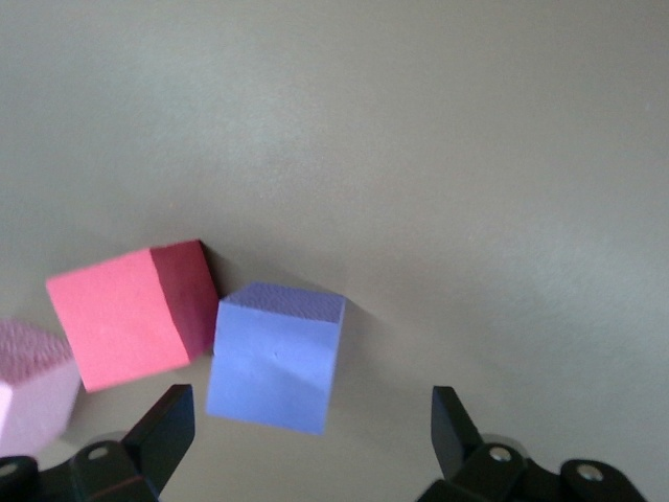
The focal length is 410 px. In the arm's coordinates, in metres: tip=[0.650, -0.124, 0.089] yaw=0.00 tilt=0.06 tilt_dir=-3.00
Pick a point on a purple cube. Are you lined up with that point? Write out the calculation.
Purple cube: pixel (275, 357)
Spot straight below the gripper: (320, 376)
Offset right in the picture: about -0.022 m
Offset up in the picture: about 0.010 m
Picture right, in the arm's axes = (cos(yaw), sin(yaw)) = (cos(0.00), sin(0.00)) = (1.000, 0.000)
Picture up, in the arm's axes = (-sin(yaw), cos(yaw)) = (0.000, 1.000)
Move = offset right * picture right + offset up * picture up = -0.022 * (1.000, 0.000) + 0.010 * (0.000, 1.000) = (-0.022, 0.010) m
Goal = tip + move = (0.650, -0.124) + (-0.022, 0.010) = (0.628, -0.114) m
Length of the move = sqrt((-0.022)^2 + 0.010^2) = 0.024 m
Lined up (within 0.02 m)? 0.024 >= 0.02, so no
